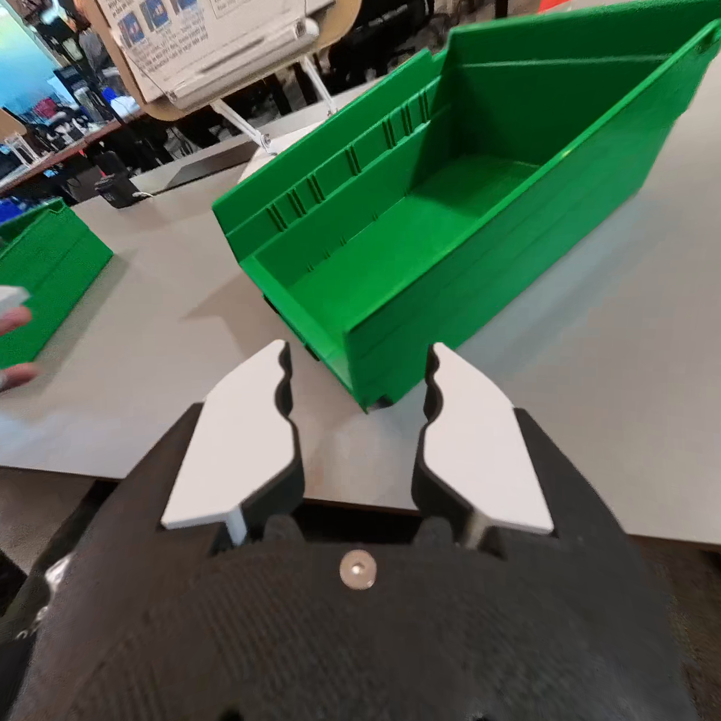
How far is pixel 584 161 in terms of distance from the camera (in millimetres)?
156

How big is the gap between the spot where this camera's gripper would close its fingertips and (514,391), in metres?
0.111

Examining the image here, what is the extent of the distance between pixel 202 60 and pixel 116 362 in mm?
387

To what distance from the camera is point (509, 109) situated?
27.8 cm

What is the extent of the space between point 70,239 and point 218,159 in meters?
0.335

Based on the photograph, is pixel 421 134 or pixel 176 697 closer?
pixel 176 697

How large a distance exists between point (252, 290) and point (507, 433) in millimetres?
330

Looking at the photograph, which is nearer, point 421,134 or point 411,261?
point 411,261

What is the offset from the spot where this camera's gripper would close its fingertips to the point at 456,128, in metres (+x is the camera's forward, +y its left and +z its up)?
(0.182, -0.104, 0.244)

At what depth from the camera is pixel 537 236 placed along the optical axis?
17.9 cm

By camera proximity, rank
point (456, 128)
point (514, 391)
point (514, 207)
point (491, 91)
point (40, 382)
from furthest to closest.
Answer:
point (40, 382)
point (456, 128)
point (491, 91)
point (514, 391)
point (514, 207)

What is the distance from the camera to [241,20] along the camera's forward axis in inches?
13.73

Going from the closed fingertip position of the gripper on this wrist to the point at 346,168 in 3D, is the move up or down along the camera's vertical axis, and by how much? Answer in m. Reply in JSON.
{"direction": "up", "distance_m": 0.179}

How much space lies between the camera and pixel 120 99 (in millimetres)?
1743

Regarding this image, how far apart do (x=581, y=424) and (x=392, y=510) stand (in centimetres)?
11.8

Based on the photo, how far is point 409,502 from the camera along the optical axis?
17.8 centimetres

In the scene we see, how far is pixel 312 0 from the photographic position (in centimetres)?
33.0

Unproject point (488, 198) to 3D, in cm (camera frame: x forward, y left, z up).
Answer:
(29.1, -12.3, 15.6)

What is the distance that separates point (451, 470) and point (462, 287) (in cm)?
11.9

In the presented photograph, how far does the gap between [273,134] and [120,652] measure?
79.3cm

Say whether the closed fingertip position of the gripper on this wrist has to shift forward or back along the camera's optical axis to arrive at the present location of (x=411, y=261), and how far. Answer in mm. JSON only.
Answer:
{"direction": "forward", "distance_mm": 137}

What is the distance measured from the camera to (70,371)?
0.390 metres

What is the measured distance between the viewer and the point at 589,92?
22.5cm

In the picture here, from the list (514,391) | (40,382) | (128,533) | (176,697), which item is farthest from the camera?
(40,382)

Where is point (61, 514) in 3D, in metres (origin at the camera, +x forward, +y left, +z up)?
(0.396, 0.391, -0.201)

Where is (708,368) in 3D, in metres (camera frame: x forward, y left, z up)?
(0.163, -0.187, -0.004)

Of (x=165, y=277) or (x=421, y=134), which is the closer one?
(x=421, y=134)
